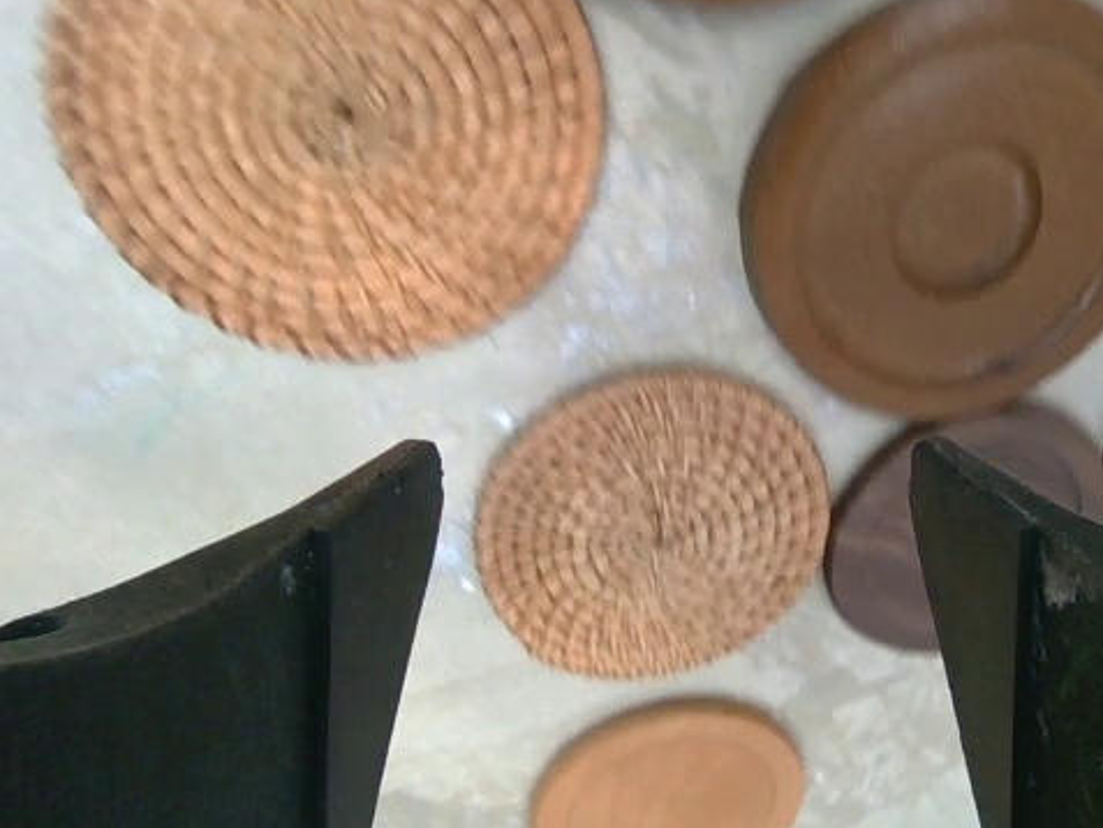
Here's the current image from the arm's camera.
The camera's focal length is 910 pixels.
The woven coaster seen at <653, 521> is roughly 0.096 m across.
In the real scene, the orange coaster seen at <678, 792> and the ringed brown coaster seen at <324, 75> are separated by 0.237 m, point to point.
